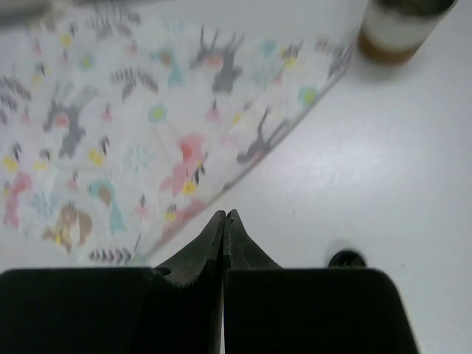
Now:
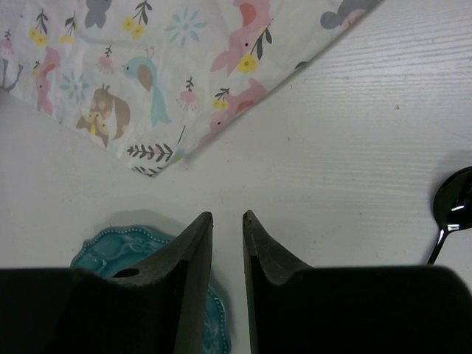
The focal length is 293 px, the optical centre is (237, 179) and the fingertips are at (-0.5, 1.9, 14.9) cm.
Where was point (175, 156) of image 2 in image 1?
[134, 258]
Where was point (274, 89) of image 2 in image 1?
[210, 203]
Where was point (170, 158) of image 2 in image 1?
[130, 260]
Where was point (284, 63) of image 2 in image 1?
[215, 186]
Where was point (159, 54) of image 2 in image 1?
[117, 178]
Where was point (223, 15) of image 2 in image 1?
[167, 150]
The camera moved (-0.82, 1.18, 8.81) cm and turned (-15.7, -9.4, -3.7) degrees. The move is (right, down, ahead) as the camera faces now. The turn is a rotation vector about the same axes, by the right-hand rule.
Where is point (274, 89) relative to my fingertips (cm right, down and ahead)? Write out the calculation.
In image 1: (210, 203)
Lens distortion: small
Without the rotation = (210, 203) rotated by (15.7, 9.4, 3.7) degrees = (260, 122)
Disparity in y = 122 − 89 = 33 px
Pixels from centre = 122 − 179 = -57 px
Depth = (focal length × move down − pixels from centre × move ahead) / disparity = (293 × 1.18 − (-57) × 8.81) / 33 = (345.74 − (-502.17)) / 33 = 847.91 / 33 = 25.7 cm
Right of the camera = (x − centre x) × depth / focal length = (274 − 237) × 25.7 / 293 = 3.2 cm
Down from the camera = (y − centre y) × depth / focal length = (89 − 179) × 25.7 / 293 = -7.9 cm
Offset = (right, down, depth) − fingertips = (3.2, -7.9, 25.7) − (-0.5, 1.9, 14.9) = (3.7, -9.8, 10.8) cm
If I closed now, would that point be between the fingertips? no
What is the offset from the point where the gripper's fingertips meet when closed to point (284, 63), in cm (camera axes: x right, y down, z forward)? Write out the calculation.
In image 1: (215, 186)
Lens distortion: small
Without the rotation = (215, 186) rotated by (15.7, 9.4, 3.7) degrees = (266, 104)
Disparity in y = 104 − 63 = 41 px
Pixels from centre = 104 − 179 = -75 px
Depth = (focal length × move down − pixels from centre × move ahead) / disparity = (293 × 1.18 − (-75) × 8.81) / 41 = (345.74 − (-660.75)) / 41 = 1006.49 / 41 = 24.5 cm
Right of the camera = (x − centre x) × depth / focal length = (284 − 237) × 24.5 / 293 = 3.9 cm
Down from the camera = (y − centre y) × depth / focal length = (63 − 179) × 24.5 / 293 = -9.7 cm
Offset = (right, down, depth) − fingertips = (3.9, -9.7, 24.5) − (-0.5, 1.9, 14.9) = (4.4, -11.6, 9.6) cm
If I closed now, would that point be between the fingertips? no
